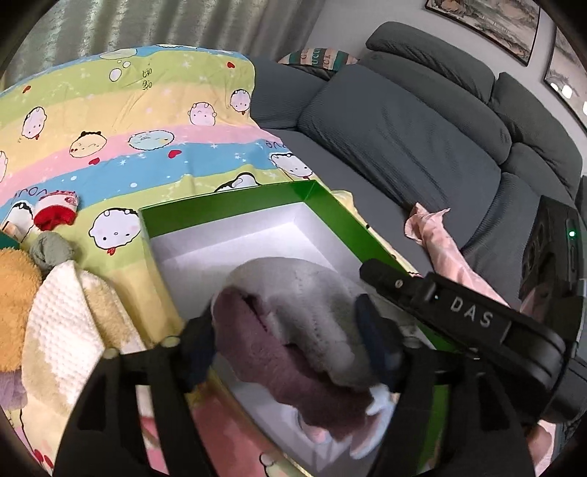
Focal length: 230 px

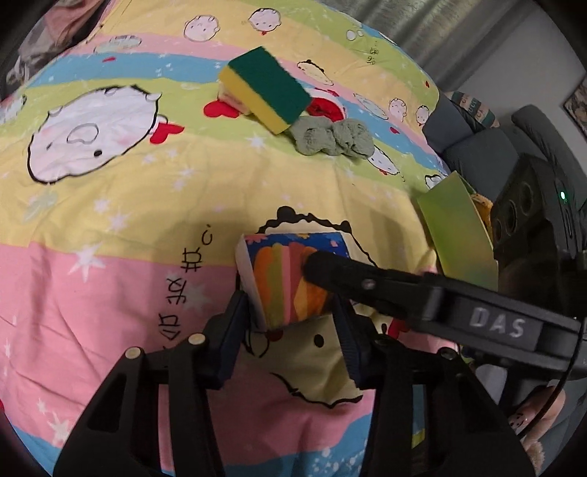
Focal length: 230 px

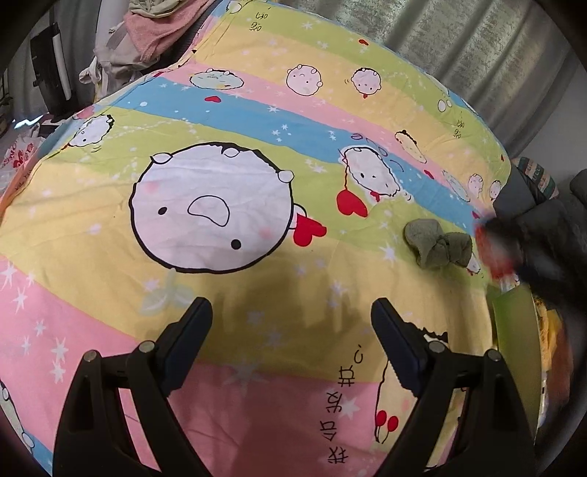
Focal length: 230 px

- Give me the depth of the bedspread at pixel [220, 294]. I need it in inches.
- 5.6 inches or so.
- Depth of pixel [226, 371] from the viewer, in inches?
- Maybe 4.6 inches.
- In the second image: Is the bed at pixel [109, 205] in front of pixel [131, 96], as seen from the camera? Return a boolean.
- true
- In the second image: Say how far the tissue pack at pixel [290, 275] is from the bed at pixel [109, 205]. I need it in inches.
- Looks like 5.0 inches.
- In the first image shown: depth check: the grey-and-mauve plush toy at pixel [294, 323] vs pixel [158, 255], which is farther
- Pixel [158, 255] is farther.
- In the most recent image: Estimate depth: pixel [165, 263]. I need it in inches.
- The camera is 5.4 inches from pixel [165, 263].
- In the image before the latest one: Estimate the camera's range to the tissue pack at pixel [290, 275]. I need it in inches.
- That's 4.6 inches.
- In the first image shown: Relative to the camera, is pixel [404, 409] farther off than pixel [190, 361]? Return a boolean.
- false
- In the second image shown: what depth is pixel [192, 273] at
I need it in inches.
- Roughly 4.8 inches.
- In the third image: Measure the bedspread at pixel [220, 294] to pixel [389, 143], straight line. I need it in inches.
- I get 16.3 inches.
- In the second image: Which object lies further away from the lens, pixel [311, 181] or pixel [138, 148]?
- It's pixel [311, 181].
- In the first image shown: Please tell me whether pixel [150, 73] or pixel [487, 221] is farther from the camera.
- Pixel [487, 221] sits farther back.
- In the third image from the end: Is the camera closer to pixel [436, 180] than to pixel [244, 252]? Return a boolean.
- false
